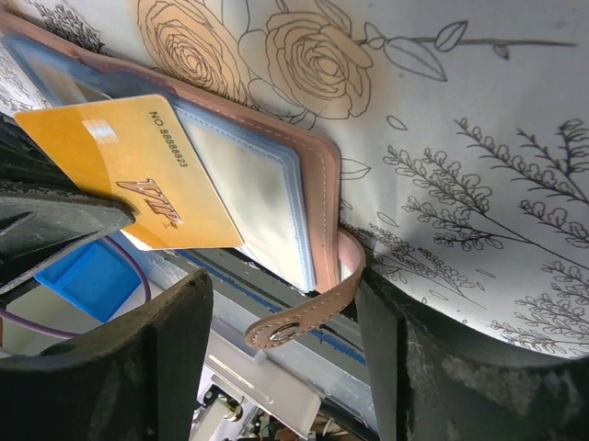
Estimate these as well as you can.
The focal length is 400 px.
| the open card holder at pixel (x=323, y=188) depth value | 11.1 cm |
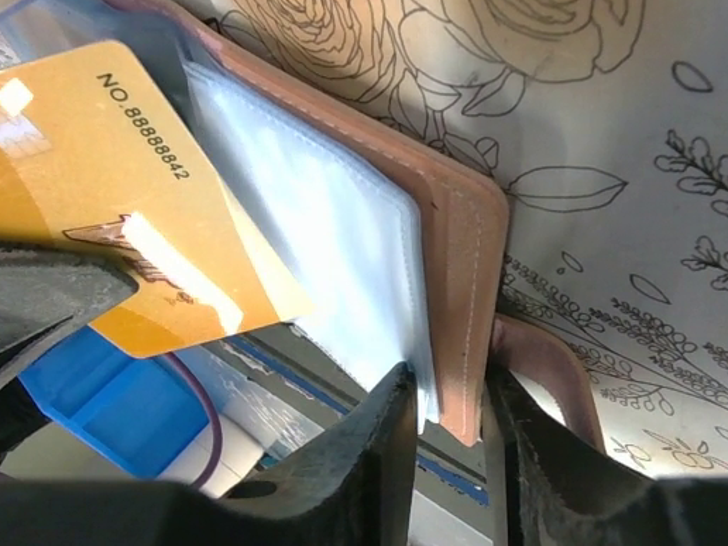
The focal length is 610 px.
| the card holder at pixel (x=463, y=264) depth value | 10.7 cm |
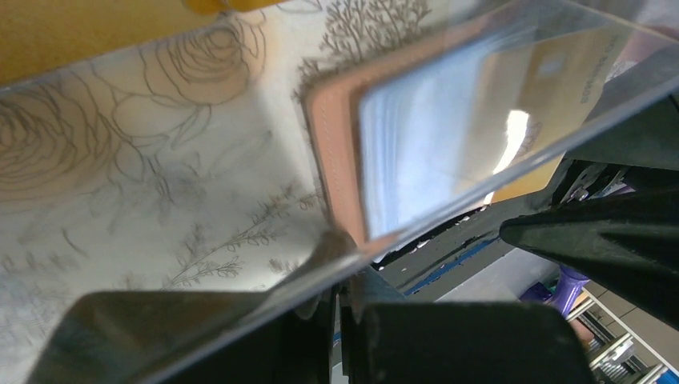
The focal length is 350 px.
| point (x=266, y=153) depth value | 10.1 cm |
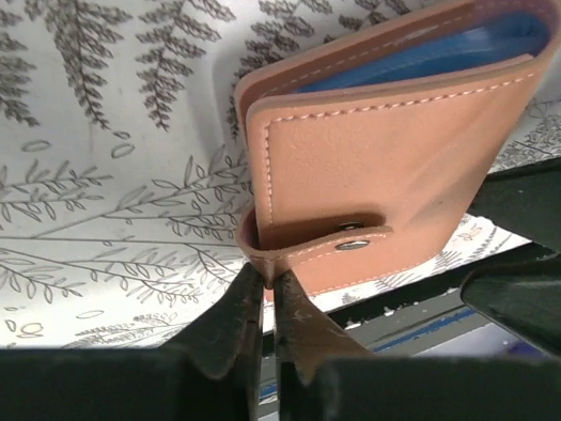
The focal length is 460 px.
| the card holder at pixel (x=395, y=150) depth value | 10.6 cm |
